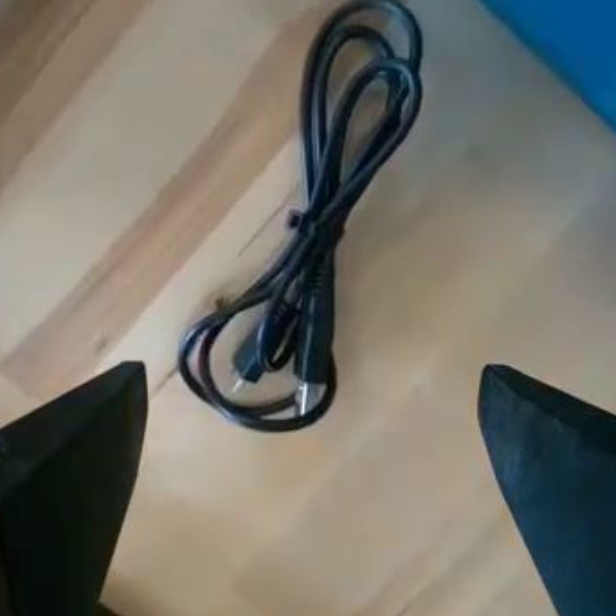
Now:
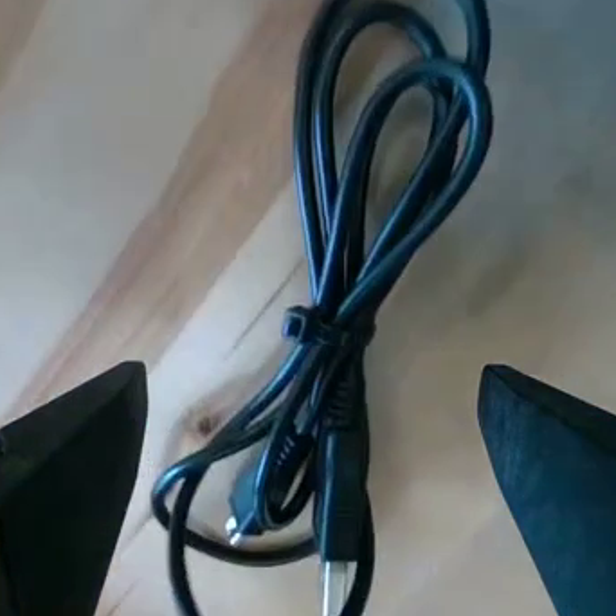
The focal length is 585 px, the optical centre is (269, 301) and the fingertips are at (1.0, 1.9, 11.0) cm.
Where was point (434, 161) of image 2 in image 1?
[388, 119]
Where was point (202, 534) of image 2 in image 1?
[215, 384]
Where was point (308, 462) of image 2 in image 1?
[295, 322]
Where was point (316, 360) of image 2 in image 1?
[305, 247]
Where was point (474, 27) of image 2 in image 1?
[414, 44]
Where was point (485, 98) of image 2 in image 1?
[418, 84]
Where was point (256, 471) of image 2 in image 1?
[258, 329]
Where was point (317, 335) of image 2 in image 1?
[308, 229]
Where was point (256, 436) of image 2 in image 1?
[261, 298]
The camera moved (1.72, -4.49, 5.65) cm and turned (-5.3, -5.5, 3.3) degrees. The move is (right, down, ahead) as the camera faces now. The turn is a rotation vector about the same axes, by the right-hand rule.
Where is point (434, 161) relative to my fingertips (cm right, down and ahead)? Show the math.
In image 1: (388, 119)
Lens distortion: small
Corrected for the turn = (388, 119) rotated by (5.3, 5.5, -3.3) degrees = (440, 44)
Parallax in y = 44 − 161 = -117 px
Pixels from centre = 44 − 301 = -257 px
Depth = (focal length × move down − pixels from centre × move ahead) ÷ parallax = (585 × (-4.49) − (-257) × 5.65) ÷ (-117) = (-2626.65 − (-1452.05)) ÷ (-117) = -1174.6 ÷ (-117) = 10.0 cm
Right of the camera = (x − centre x) × depth ÷ focal length = (434 − 269) × 10.0 ÷ 585 = 2.8 cm
Down from the camera = (y − centre y) × depth ÷ focal length = (161 − 301) × 10.0 ÷ 585 = -2.4 cm
From the fingertips = (right, down, depth) − fingertips = (2.8, -2.4, 10.0) − (1.0, 1.9, 11.0) = (1.8, -4.3, -1.0) cm
Would the fingertips close on that exact spot? no
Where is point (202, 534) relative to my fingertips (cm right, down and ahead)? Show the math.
In image 1: (215, 384)
Lens distortion: small
Corrected for the turn = (215, 384) rotated by (5.3, 5.5, -3.3) degrees = (275, 330)
Parallax in y = 330 − 534 = -204 px
Pixels from centre = 330 − 301 = 29 px
Depth = (focal length × move down − pixels from centre × move ahead) ÷ parallax = (585 × (-4.49) − 29 × 5.65) ÷ (-204) = (-2626.65 − 163.85) ÷ (-204) = -2790.5 ÷ (-204) = 13.7 cm
Right of the camera = (x − centre x) × depth ÷ focal length = (202 − 269) × 13.7 ÷ 585 = -1.6 cm
Down from the camera = (y − centre y) × depth ÷ focal length = (534 − 301) × 13.7 ÷ 585 = 5.5 cm
From the fingertips = (right, down, depth) − fingertips = (-1.6, 5.5, 13.7) − (1.0, 1.9, 11.0) = (-2.6, 3.6, 2.7) cm
Would the fingertips close on that exact spot? no
